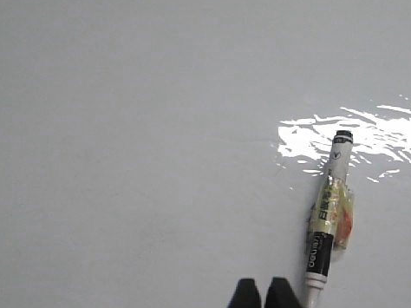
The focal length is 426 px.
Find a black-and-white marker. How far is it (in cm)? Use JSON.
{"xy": [328, 218], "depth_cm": 29.1}
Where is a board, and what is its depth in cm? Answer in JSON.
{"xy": [113, 135], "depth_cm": 33.8}
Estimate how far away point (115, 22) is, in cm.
38.3
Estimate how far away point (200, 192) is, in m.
0.322
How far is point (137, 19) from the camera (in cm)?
38.5
